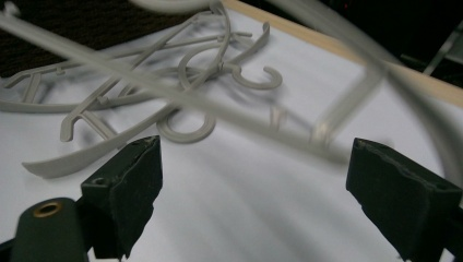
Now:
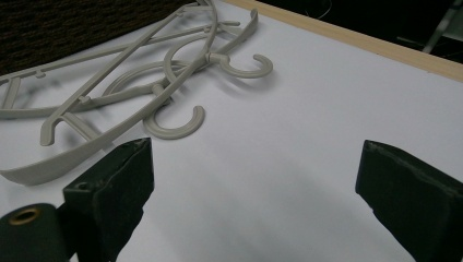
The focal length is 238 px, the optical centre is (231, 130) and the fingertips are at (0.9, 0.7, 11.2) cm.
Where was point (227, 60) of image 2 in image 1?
[239, 70]
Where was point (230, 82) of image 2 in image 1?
[241, 92]
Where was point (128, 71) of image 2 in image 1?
[144, 74]
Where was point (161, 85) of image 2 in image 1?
[175, 90]
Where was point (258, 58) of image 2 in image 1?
[268, 70]
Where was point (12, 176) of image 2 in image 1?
[33, 168]
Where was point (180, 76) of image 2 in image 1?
[194, 83]
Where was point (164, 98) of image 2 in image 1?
[177, 103]
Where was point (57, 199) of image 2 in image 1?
[74, 193]
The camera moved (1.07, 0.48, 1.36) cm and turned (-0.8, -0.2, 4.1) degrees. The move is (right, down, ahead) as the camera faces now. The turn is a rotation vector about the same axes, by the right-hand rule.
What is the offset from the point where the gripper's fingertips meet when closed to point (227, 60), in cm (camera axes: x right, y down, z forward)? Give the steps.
Same point in image 1: (239, 70)
Lens distortion: small
Corrected for the turn = (239, 70) rotated by (0.8, 0.2, -4.1) degrees = (235, 66)
Disparity in x = 235 - 227 = 8 px, too small to triangulate
Depth: about 29.1 cm
Right of the camera = (x - centre x) * depth / focal length = (227 - 231) * 29.1 / 238 = -0.5 cm
Down from the camera = (y - centre y) * depth / focal length = (60 - 130) * 29.1 / 238 = -8.6 cm
From the fingertips = (right, down, depth) - fingertips = (-0.5, -8.6, 29.1) - (0.9, 0.7, 11.2) = (-1.4, -9.3, 17.9) cm
Would the fingertips close on that exact spot? no
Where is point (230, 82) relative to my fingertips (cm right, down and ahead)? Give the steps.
Same point in image 1: (241, 92)
Lens distortion: small
Corrected for the turn = (241, 92) rotated by (0.8, 0.2, -4.1) degrees = (239, 88)
Disparity in x = 239 - 230 = 9 px, too small to triangulate
Depth: about 30.0 cm
Right of the camera = (x - centre x) * depth / focal length = (230 - 231) * 30.0 / 238 = -0.1 cm
Down from the camera = (y - centre y) * depth / focal length = (82 - 130) * 30.0 / 238 = -6.1 cm
From the fingertips = (right, down, depth) - fingertips = (-0.1, -6.1, 30.0) - (0.9, 0.7, 11.2) = (-1.0, -6.8, 18.8) cm
Would the fingertips close on that exact spot? no
